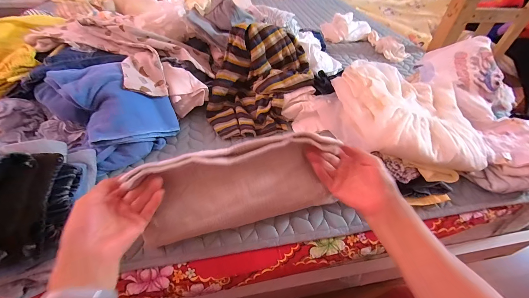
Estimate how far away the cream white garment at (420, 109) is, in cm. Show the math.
Opposite edges: (337, 98), (480, 134)
Real size ≈ 31.4 cm
Size in the image = √((480 - 337)² + (134 - 98)²) = 147 px
Focal length ≈ 230 px
Depth = focal length · real size / size in the image = 230 · 31.4 / 147 = 49.1 cm
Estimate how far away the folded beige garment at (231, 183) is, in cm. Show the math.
Opposite edges: (127, 188), (328, 137)
Real size ≈ 31.0 cm
Size in the image = √((328 - 127)² + (188 - 137)²) = 207 px
Depth = focal length · real size / size in the image = 230 · 31.0 / 207 = 34.4 cm
